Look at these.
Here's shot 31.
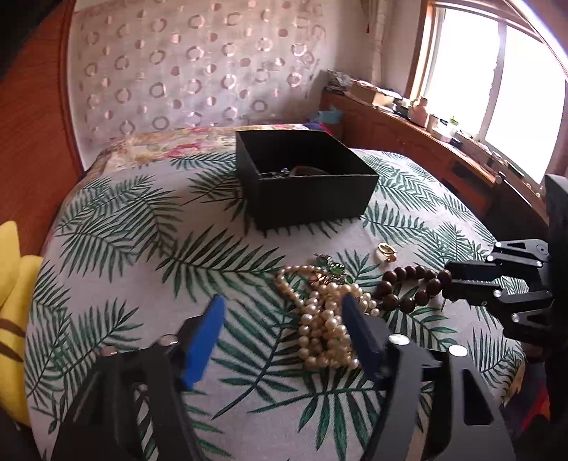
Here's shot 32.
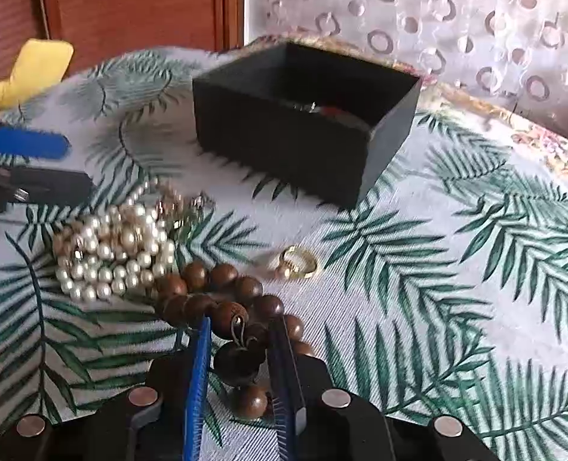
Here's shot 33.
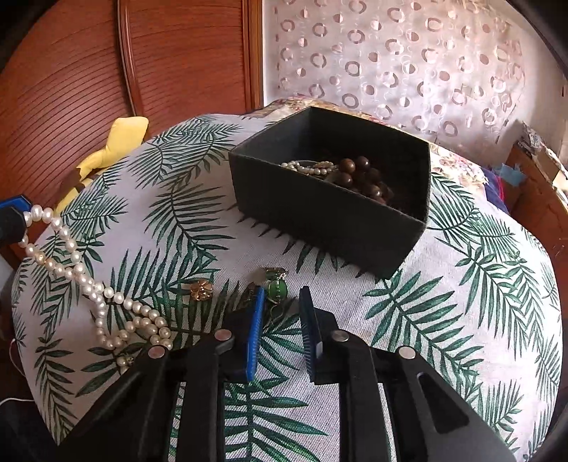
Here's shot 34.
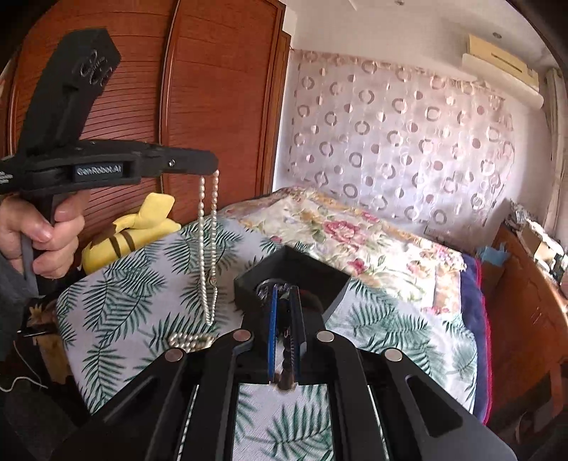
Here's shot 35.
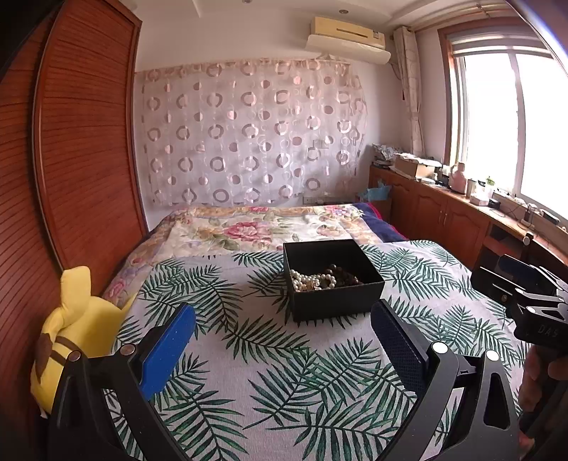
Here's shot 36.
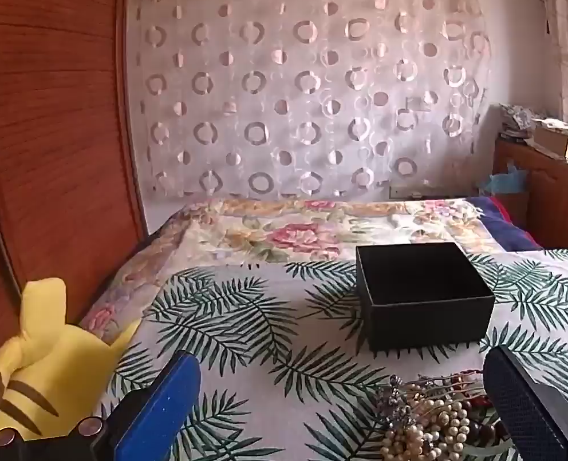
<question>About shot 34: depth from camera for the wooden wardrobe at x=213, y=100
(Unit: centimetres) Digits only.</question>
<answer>88.7</answer>
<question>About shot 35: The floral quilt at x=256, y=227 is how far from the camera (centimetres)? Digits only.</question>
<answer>127.2</answer>
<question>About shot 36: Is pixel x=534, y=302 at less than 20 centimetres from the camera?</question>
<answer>No</answer>
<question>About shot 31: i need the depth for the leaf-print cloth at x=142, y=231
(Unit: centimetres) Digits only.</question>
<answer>18.8</answer>
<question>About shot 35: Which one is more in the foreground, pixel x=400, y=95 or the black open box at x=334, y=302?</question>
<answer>black open box at x=334, y=302</answer>
